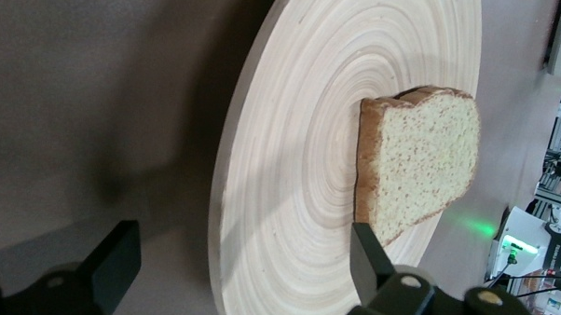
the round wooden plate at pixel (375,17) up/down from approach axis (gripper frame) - 0.11 m up
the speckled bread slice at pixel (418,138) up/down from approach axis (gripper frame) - 0.03 m up
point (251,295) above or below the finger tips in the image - below
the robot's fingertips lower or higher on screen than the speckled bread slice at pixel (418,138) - lower
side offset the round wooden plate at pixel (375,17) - 0.08 m to the right
